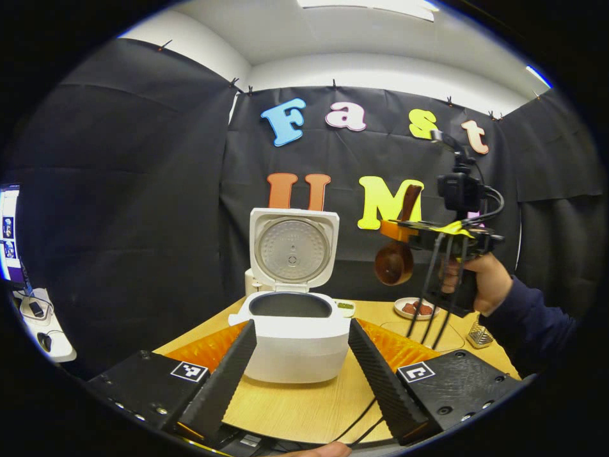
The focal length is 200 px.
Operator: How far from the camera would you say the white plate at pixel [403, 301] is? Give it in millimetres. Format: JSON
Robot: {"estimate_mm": 736}
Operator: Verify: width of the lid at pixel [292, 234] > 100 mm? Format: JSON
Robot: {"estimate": true}
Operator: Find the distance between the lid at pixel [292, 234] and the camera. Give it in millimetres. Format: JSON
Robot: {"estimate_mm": 512}
